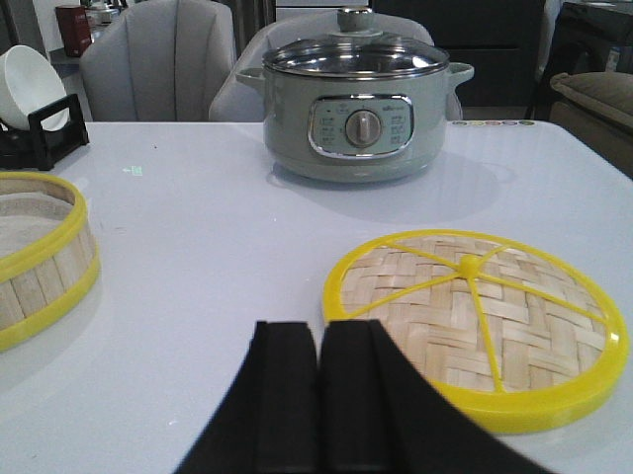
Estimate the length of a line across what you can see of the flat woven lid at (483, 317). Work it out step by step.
True size: about 21.7 cm
Endpoints: (369, 241), (606, 399)
Size in the image = sqrt((606 - 369)^2 + (399 - 241)^2) = 285 px
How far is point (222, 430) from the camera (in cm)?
7.7
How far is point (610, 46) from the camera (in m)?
1.644
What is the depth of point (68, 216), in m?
0.407
